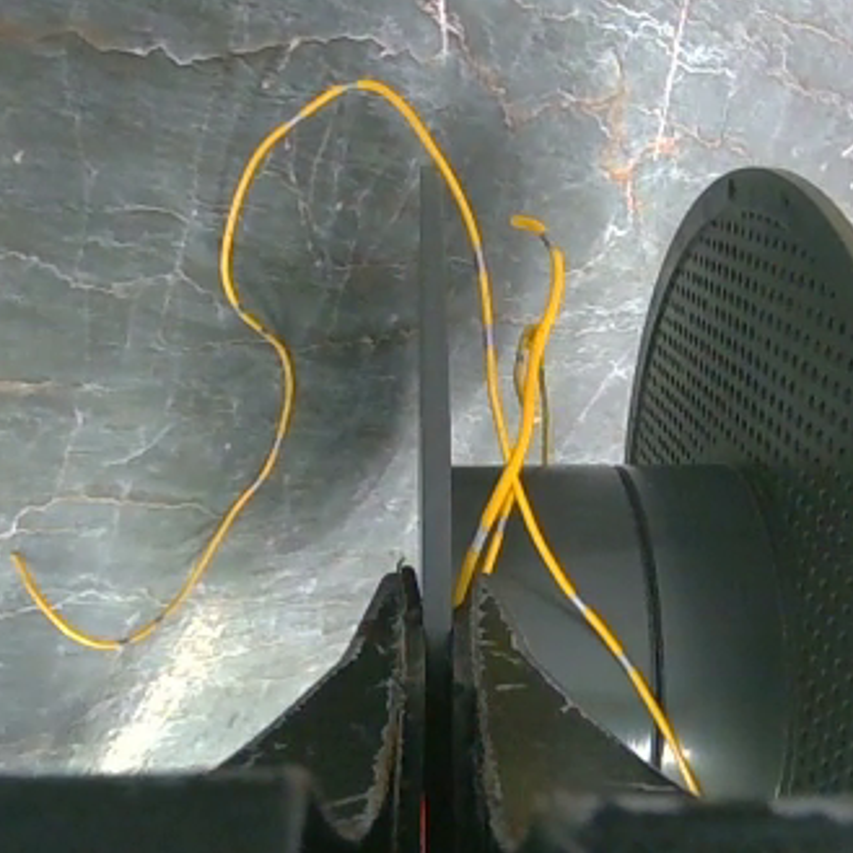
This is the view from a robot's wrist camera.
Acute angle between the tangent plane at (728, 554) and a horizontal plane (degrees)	87
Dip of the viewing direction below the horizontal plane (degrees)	37
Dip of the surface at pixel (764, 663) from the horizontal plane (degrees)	70
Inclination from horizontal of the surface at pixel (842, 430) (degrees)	58
